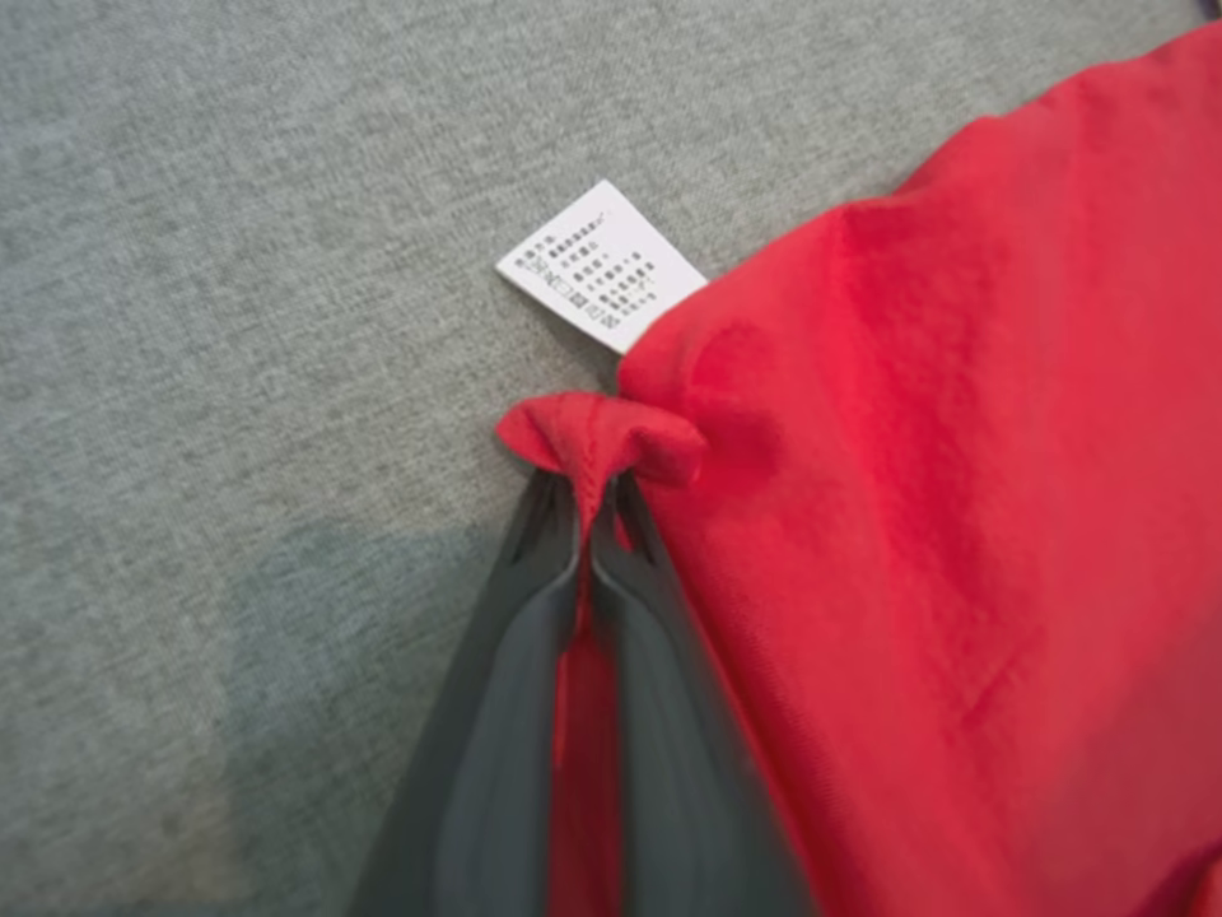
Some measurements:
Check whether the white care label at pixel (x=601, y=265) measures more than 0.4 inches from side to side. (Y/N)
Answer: Y
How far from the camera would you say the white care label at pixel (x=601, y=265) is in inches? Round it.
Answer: Roughly 4 inches from the viewpoint.
